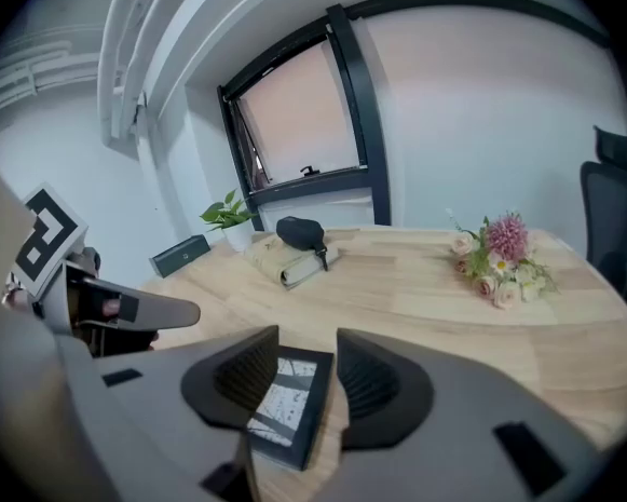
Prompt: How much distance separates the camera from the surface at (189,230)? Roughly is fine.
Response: Somewhere near 1.33 meters.

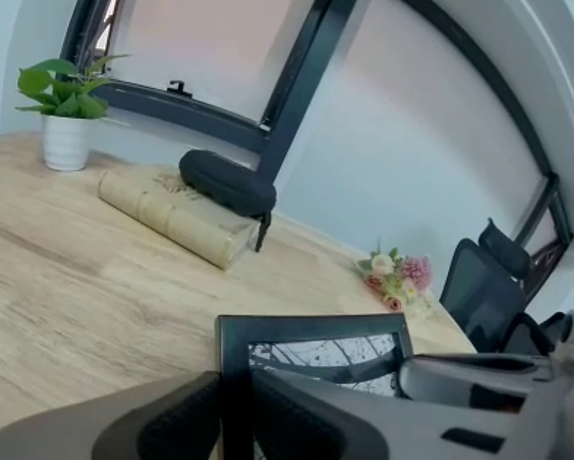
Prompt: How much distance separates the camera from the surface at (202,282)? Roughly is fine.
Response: Somewhere near 0.21 meters.

